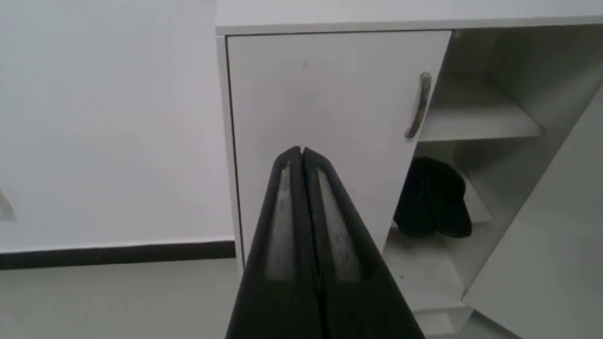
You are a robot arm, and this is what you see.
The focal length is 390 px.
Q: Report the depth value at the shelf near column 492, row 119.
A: 62.4 centimeters
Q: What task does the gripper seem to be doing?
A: The gripper seems to be approaching the white cabinet, perhaps to open its door.
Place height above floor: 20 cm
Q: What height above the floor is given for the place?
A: 20 cm
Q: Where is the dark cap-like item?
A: On the open shelves, right of the door
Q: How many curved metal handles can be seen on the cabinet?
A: There is one handle.
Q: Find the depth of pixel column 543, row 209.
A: 63.1 centimeters
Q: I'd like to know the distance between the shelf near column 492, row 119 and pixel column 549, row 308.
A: 36.1 centimeters
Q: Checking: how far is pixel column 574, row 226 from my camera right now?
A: 61.5 centimeters
